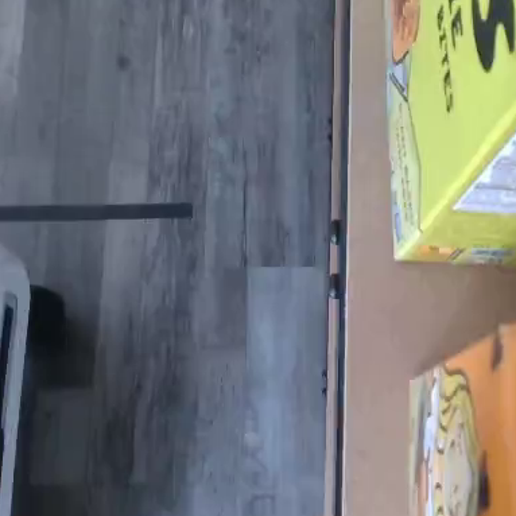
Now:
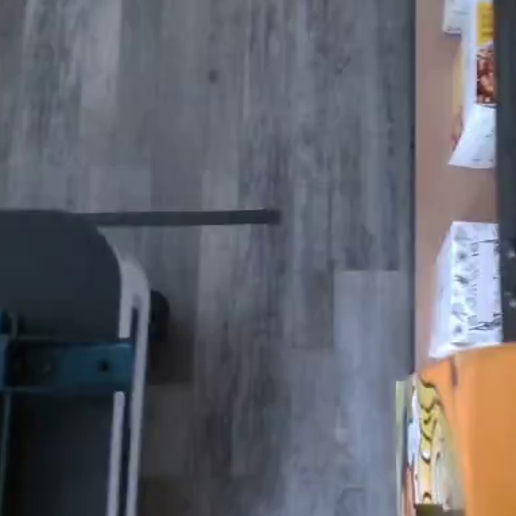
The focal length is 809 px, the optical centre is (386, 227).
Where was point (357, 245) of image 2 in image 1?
[273, 241]
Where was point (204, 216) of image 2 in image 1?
[109, 210]
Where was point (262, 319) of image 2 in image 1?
[169, 318]
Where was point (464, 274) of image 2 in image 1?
hidden
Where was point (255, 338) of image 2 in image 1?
[162, 338]
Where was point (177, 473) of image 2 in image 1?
[75, 481]
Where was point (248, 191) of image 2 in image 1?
[158, 184]
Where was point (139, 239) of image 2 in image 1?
[38, 234]
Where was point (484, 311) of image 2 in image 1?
hidden
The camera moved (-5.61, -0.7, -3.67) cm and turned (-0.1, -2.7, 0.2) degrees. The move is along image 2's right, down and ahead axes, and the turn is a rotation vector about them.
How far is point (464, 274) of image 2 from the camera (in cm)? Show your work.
Match in image 1: hidden, so can't triangulate
Depth ≈ 78.8 cm
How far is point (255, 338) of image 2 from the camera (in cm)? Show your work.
Match in image 1: (162, 338)
Lens distortion: small
Without the rotation = (162, 338) rotated by (0.1, 2.7, -0.2) degrees = (203, 336)
Disparity in x = 203 − 255 = -52 px
Pixels from centre = 203 − 386 = -183 px
Depth = (focal length × move right − pixels from centre × move ahead) ÷ disparity = (809 × (-5.61) − (-183) × (-3.67)) ÷ (-52) = (-4538.49 − 671.61) ÷ (-52) = -5210.1 ÷ (-52) = 100.2 cm
